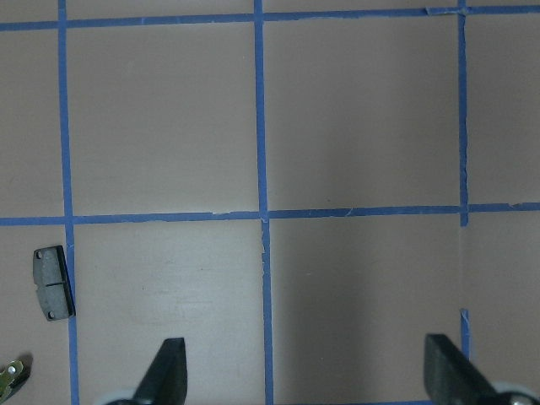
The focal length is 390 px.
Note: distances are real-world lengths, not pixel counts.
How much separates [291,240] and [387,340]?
0.560 ft

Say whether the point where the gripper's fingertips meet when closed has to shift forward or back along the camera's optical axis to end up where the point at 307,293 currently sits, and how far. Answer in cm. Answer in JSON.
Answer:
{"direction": "forward", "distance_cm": 32.0}

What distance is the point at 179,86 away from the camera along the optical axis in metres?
0.476

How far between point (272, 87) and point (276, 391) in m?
0.374

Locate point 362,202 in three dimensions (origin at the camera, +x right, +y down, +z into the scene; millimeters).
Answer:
(110, -3, 477)

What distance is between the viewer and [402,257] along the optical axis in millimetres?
478

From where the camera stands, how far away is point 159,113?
477 mm

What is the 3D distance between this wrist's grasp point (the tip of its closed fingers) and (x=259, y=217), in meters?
0.322

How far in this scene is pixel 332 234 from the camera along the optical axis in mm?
478

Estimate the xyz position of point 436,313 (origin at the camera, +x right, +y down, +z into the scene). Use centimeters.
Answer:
(20.1, 13.4, 47.9)

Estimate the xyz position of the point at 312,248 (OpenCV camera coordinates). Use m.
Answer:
(0.049, 0.054, 0.479)

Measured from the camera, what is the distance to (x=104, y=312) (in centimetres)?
48.2

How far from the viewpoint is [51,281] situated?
0.473m

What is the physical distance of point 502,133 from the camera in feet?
1.555

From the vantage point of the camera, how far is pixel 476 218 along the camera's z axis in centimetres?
47.6

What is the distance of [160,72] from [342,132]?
23.2 centimetres

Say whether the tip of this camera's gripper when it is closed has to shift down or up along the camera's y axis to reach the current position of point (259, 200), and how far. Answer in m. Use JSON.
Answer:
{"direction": "up", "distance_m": 0.062}

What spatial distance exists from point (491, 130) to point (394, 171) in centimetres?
12.8

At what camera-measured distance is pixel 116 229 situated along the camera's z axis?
1.575 feet

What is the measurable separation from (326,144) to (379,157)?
2.61 inches

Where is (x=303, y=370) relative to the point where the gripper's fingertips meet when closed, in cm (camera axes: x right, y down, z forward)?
(2.6, 14.8, 32.1)

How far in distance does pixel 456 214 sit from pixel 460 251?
0.147 ft
